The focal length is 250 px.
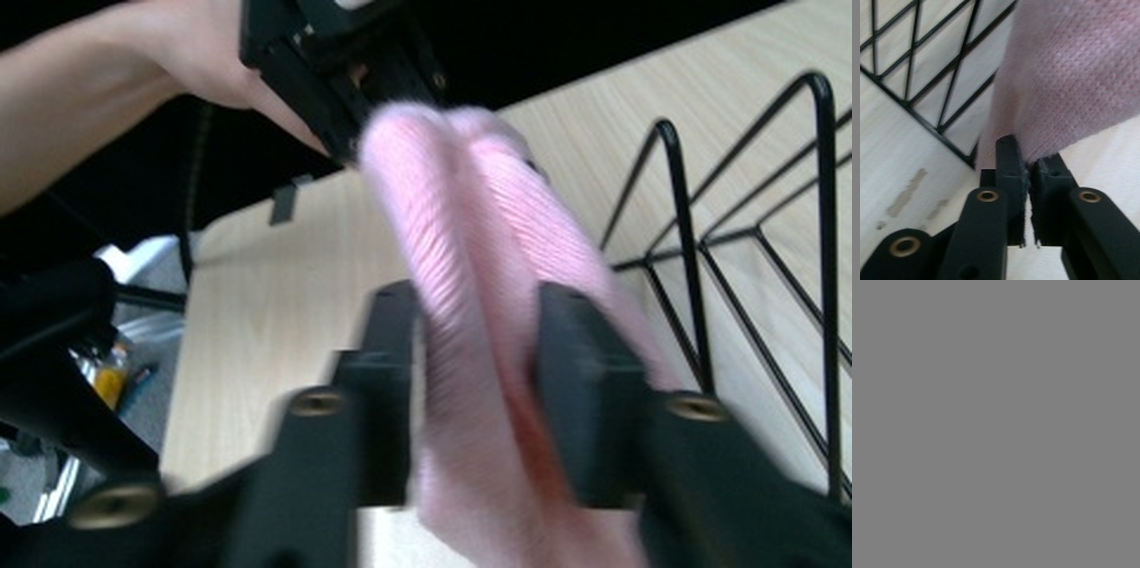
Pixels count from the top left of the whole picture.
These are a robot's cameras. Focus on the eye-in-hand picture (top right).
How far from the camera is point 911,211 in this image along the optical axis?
0.589ft

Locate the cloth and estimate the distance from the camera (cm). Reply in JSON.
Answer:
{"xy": [1116, 64], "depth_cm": 6.3}

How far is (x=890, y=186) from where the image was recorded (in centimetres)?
18.3

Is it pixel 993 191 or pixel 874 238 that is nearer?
pixel 993 191

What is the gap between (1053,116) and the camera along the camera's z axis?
0.079 m

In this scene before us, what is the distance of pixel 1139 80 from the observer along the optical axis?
0.060m

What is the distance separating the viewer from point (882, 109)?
19.6cm

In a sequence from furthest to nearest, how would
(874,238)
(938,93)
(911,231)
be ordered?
(938,93) → (874,238) → (911,231)

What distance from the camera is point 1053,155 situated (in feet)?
0.296

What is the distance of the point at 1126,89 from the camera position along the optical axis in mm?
63

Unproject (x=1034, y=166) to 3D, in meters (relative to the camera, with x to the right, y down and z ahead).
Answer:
(0.012, 0.009, 0.091)

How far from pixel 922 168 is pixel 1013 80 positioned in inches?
4.75

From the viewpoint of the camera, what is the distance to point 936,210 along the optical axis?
0.594ft

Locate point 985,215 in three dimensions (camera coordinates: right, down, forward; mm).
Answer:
(-4, 19, 63)

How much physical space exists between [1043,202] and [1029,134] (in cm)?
2.4

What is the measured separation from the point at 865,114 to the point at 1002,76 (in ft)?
0.466

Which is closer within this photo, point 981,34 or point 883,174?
point 883,174

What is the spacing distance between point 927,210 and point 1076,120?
0.461ft
